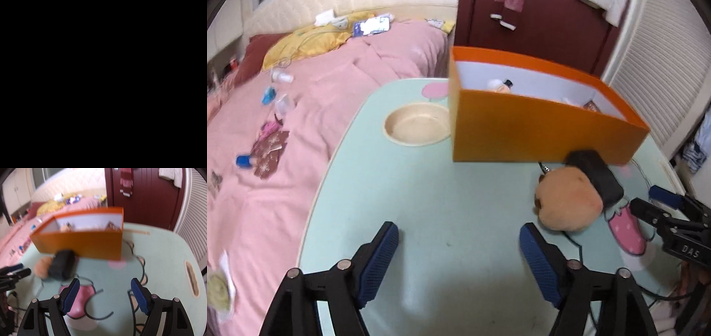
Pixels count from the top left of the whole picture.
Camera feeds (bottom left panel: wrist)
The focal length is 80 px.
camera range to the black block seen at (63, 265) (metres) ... 0.131
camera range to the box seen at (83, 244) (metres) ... 0.143
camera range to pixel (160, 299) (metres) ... 0.058
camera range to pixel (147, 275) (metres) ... 0.134
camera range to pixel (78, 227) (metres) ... 0.265
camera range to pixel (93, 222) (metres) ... 0.243
